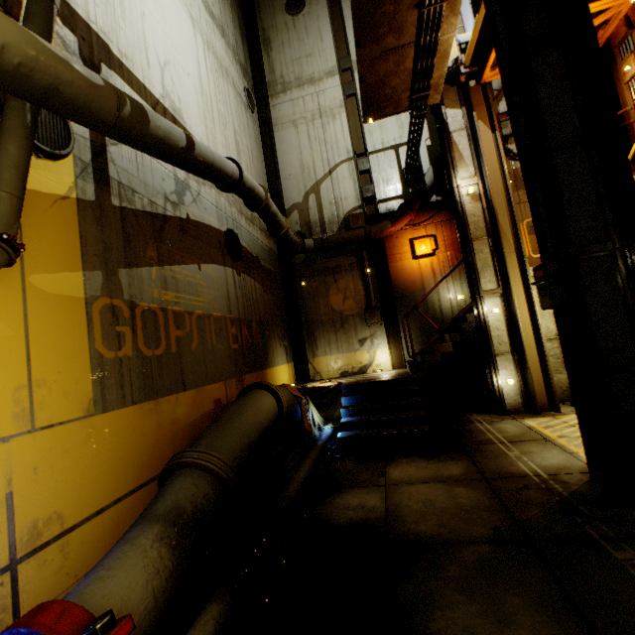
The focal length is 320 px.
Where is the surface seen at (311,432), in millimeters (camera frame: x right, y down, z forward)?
(-145, 2580, 7148)

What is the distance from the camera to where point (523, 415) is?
7621 millimetres

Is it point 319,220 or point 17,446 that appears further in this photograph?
point 319,220

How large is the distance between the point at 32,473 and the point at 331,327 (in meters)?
9.19

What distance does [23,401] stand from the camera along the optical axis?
299 centimetres

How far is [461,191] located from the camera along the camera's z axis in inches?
328

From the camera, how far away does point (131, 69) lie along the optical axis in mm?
5371

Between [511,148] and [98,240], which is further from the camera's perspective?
[511,148]

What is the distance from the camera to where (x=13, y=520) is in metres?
2.77

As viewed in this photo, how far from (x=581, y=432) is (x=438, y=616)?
3304mm

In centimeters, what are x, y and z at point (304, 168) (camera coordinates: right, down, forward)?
(-51, -570, 1212)

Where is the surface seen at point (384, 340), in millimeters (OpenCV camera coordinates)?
(2342, 815, 11102)

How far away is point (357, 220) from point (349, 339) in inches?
168

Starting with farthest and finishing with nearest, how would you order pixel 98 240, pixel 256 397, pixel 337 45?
pixel 337 45 → pixel 256 397 → pixel 98 240

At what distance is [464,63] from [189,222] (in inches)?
293

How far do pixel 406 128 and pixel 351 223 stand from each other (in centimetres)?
394

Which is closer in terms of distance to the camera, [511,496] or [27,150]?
[27,150]

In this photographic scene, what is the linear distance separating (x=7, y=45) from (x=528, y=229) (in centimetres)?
1220

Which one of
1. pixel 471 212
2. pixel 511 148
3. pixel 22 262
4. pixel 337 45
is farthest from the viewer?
pixel 337 45

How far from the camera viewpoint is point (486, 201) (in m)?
8.25

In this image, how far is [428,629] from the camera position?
2527mm

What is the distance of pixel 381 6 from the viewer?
5684mm

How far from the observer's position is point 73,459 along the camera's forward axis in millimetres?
3355
